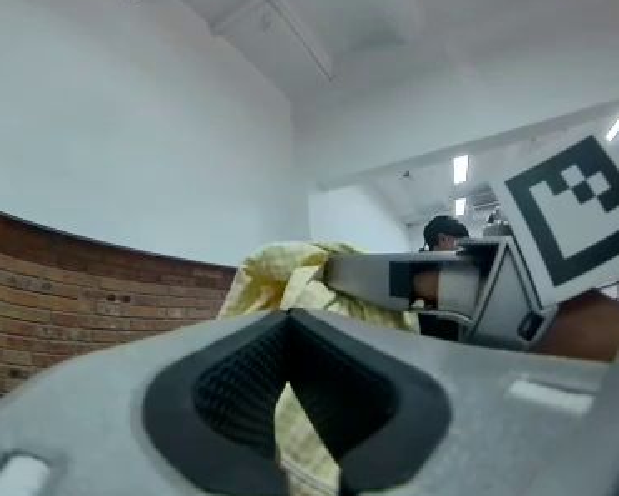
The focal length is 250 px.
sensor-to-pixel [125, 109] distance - 0.9 metres
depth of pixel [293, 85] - 2.1 metres
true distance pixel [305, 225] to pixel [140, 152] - 1.2 metres
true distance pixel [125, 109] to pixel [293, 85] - 1.7 metres
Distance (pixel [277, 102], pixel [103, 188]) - 1.8 metres
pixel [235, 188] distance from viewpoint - 1.6 metres
